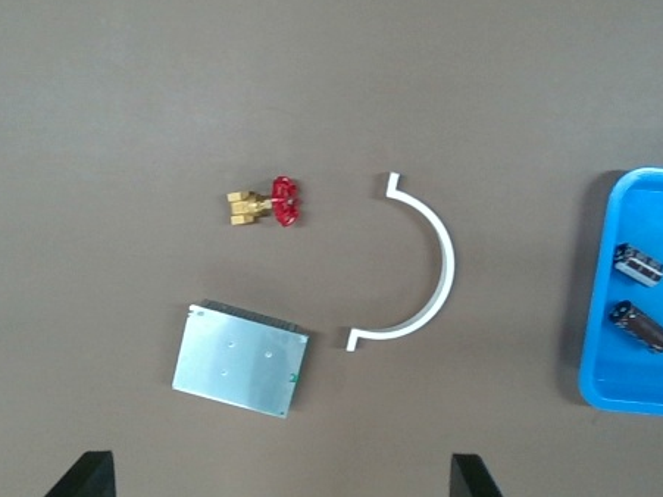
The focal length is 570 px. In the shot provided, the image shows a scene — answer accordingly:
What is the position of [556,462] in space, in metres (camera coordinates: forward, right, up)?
(0.658, 0.262, -0.250)

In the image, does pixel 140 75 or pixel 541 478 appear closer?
pixel 140 75

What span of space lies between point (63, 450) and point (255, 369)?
0.269m

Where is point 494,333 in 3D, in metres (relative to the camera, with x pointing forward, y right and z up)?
(0.639, 0.182, -0.095)

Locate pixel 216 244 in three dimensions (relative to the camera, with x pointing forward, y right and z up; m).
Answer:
(0.629, -0.127, 0.004)

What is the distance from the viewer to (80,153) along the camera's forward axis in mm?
618

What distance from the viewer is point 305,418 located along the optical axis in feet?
2.148

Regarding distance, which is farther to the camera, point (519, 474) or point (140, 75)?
point (519, 474)

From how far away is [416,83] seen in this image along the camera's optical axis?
1.984 feet

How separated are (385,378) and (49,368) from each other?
0.392 meters

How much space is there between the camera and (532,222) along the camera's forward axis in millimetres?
622

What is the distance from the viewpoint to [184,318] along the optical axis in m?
0.641

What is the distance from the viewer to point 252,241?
2.062 feet

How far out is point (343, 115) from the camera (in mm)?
610

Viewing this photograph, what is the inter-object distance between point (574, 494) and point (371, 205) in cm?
41.7

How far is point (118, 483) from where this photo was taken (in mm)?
668

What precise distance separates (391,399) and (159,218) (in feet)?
1.089

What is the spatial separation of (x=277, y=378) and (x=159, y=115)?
310 mm

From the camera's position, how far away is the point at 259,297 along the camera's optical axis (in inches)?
25.07

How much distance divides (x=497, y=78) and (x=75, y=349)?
1.821ft

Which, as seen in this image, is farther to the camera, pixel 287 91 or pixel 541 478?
pixel 541 478
